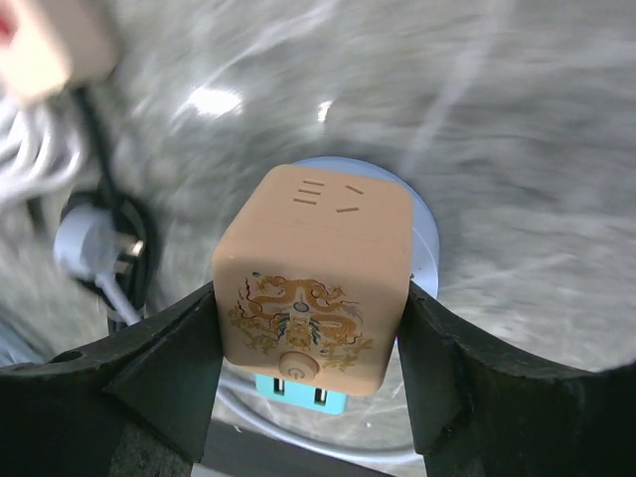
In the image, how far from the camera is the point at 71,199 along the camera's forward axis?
230 millimetres

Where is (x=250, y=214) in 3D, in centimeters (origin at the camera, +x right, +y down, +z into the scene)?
(-2.3, -0.7, 11.9)

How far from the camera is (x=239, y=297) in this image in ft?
0.380

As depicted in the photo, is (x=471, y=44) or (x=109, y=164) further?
(x=109, y=164)

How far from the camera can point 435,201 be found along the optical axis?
0.179m

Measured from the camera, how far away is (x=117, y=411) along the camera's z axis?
70 millimetres

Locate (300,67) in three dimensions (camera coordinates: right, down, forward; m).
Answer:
(-0.010, -0.071, 0.163)

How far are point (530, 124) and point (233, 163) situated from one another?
0.450ft

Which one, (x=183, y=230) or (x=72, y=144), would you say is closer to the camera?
(x=72, y=144)

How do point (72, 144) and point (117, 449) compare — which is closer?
point (117, 449)

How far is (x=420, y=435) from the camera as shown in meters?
0.104

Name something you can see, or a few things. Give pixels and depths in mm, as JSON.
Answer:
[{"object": "tan cube", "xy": [312, 263], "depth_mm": 105}]

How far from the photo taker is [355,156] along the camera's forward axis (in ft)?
0.586

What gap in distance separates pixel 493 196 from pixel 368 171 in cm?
5.6

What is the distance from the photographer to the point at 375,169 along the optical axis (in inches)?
6.96

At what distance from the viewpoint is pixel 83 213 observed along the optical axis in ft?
0.692

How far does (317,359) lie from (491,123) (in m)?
0.112

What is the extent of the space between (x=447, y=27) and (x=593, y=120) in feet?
0.209
